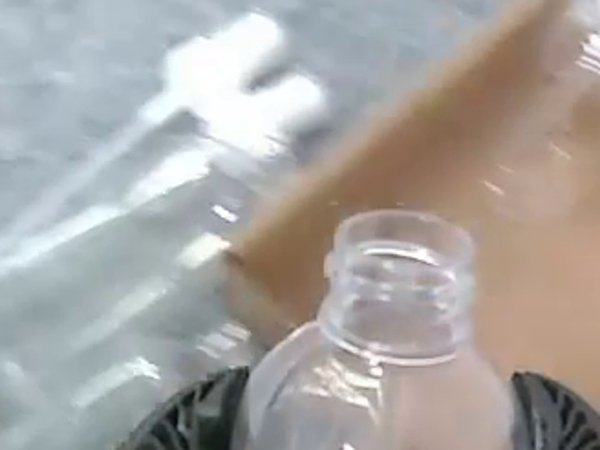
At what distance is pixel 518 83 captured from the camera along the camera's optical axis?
310mm

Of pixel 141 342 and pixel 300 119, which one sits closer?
pixel 141 342

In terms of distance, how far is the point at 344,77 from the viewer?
0.342m

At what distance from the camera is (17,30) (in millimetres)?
337

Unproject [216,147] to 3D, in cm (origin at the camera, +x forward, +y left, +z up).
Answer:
(32.1, 3.1, 2.9)

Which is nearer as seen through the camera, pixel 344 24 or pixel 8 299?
pixel 8 299

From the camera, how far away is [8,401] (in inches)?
10.83

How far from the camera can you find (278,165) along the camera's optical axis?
32.0 cm

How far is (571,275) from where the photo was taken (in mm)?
311

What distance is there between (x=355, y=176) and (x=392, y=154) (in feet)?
0.056

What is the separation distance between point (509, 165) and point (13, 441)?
0.204 m

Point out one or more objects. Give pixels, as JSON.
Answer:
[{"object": "uncapped bottle", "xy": [379, 438]}]

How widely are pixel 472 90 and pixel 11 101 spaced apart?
16.8cm

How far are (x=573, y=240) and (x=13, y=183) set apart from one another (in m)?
0.208

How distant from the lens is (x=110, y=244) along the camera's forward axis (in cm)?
30.1

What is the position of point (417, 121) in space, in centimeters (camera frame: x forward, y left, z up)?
(26.8, -3.8, 3.4)

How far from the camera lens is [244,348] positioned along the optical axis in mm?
287

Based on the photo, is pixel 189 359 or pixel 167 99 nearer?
pixel 189 359
